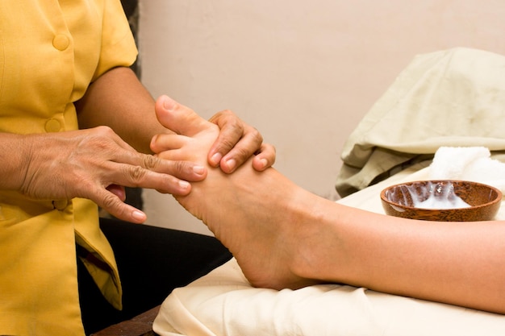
How long is the wooden bowl from one end to the other, in millimeters? Just the number. -> 130
How far into the scene is the wooden bowl, counting from the camera, in millimeters? Just the number. -> 1018
